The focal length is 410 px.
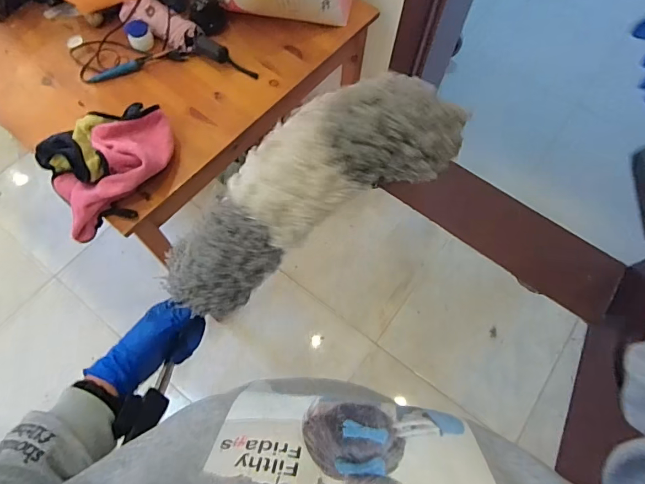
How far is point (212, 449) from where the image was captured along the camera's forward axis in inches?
9.97

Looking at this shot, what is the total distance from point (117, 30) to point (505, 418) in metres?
1.430

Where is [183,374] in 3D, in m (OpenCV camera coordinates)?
(-0.446, 0.423, 1.324)

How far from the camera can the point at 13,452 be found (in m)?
0.347

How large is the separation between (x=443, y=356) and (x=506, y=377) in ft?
0.632

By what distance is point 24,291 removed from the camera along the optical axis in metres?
1.346

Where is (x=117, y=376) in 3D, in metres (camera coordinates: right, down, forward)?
(-0.219, 0.143, 0.440)

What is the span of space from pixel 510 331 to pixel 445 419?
1159 millimetres

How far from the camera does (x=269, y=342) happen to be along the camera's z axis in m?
1.336

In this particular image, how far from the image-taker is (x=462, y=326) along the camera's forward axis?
137.2 centimetres

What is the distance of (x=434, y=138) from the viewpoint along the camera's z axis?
0.409 meters

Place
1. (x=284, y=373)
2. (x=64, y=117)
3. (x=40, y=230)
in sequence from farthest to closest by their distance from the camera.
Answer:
(x=40, y=230) → (x=284, y=373) → (x=64, y=117)

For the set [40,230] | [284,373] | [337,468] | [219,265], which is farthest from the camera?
[40,230]

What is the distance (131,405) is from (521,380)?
1.184m

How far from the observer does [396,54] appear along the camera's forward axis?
101.6cm

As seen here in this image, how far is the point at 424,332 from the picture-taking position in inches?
54.19

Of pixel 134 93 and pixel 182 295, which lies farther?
pixel 134 93

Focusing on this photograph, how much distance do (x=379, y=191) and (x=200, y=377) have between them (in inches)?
35.26

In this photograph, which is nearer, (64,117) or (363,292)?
(64,117)

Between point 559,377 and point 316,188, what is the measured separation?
1.198 metres

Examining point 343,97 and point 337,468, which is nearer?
point 337,468

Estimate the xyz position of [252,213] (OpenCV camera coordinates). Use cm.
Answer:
(-7.3, -3.0, 43.3)

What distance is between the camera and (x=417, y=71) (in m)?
1.066
